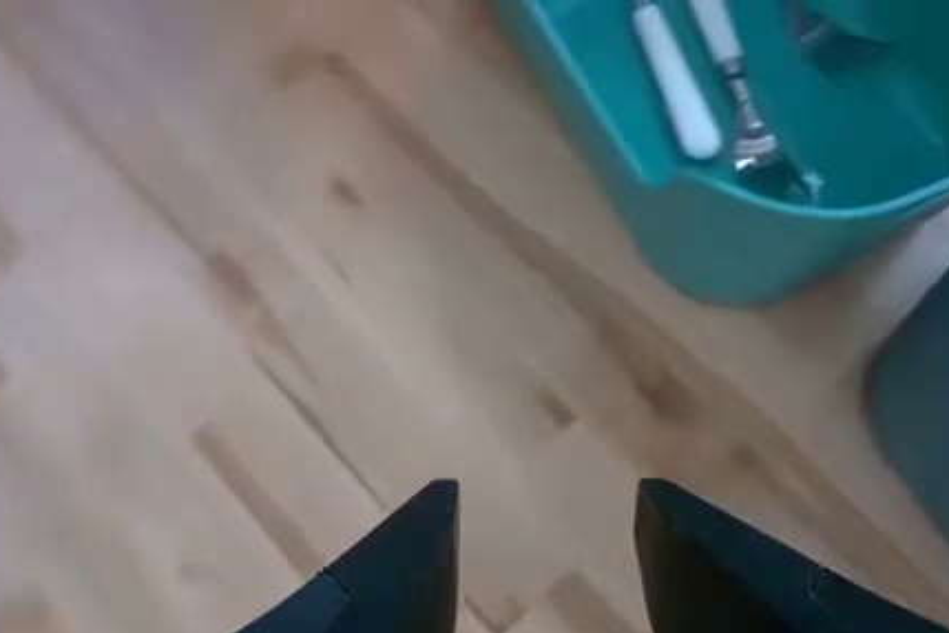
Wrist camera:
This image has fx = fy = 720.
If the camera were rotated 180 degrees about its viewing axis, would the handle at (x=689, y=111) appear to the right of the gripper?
No.
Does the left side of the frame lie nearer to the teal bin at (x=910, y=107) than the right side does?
No.
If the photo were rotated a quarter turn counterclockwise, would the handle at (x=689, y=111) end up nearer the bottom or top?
Top.
